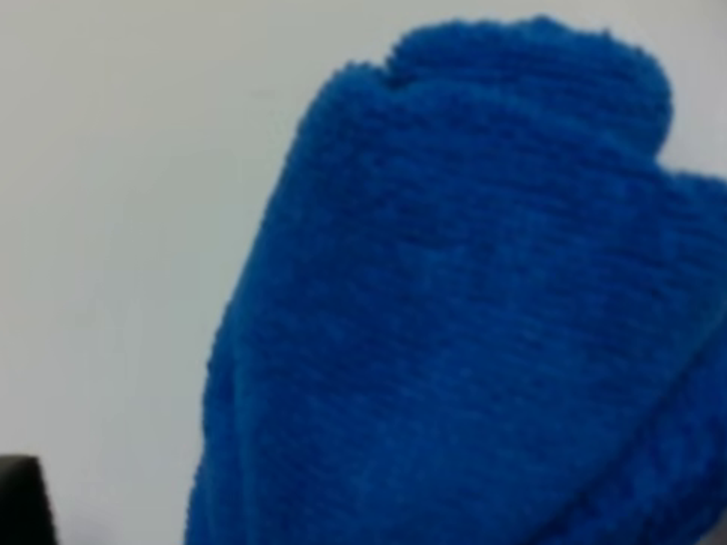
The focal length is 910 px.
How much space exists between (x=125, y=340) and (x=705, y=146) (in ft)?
0.377

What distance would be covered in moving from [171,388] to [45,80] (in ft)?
0.260

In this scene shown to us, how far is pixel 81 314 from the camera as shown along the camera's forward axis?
19.1cm

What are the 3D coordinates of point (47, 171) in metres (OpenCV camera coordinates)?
(-0.069, -0.022, 0.202)

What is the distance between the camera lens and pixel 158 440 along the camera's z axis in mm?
179

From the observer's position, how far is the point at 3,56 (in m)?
0.213

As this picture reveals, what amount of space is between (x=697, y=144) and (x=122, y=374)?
4.57 inches

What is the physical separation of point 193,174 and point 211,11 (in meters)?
0.035

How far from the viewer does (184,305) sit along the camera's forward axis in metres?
0.182

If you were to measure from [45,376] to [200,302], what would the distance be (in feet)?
0.128

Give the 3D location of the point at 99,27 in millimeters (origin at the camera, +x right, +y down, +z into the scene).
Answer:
(-58, -54, 204)

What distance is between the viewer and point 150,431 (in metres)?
0.180

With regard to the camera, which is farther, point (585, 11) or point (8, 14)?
point (8, 14)

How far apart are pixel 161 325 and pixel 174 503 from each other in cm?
3.5

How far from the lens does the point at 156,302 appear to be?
18.4 centimetres

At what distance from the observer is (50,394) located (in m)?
0.190

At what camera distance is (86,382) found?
0.188 metres

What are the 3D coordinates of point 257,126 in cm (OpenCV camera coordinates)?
(-2.1, -2.9, 18.1)

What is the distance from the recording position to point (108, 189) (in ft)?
0.637
